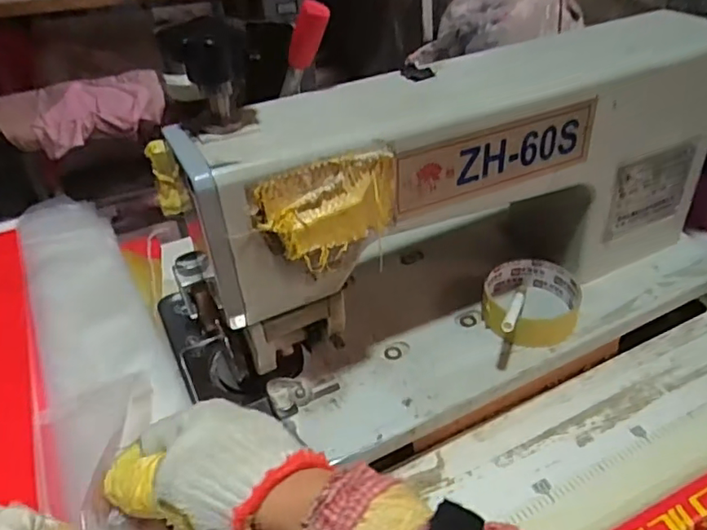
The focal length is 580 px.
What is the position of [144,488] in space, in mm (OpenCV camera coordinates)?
(-106, 113, 298)

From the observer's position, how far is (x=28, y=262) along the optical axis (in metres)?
0.581

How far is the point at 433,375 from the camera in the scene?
449mm

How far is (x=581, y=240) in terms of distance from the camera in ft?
1.625

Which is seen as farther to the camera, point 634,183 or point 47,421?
point 634,183

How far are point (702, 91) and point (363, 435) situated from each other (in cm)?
38.3

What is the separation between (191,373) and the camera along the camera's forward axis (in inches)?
18.27

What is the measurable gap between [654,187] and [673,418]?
20.2 cm

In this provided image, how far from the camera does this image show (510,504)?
1.373 feet

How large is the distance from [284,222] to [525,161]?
186 millimetres

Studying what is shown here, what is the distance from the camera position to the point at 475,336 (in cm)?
48.0

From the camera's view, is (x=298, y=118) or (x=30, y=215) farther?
(x=30, y=215)

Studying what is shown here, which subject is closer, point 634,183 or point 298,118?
point 298,118

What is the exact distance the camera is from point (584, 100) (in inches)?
15.84

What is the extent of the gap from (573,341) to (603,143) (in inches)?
6.33

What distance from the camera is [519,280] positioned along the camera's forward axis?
0.520 metres

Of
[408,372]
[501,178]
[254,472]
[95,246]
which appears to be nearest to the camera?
[254,472]

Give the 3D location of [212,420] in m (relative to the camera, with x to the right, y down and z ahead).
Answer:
(-0.074, 0.082, 0.309)

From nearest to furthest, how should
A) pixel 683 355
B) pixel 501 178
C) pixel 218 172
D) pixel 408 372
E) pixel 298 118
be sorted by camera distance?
pixel 218 172 < pixel 298 118 < pixel 501 178 < pixel 408 372 < pixel 683 355

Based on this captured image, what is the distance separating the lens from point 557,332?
46.8cm

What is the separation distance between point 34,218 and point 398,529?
0.561 metres

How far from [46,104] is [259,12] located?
0.717 metres

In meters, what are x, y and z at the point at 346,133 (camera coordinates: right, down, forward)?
(-0.004, -0.079, 0.344)
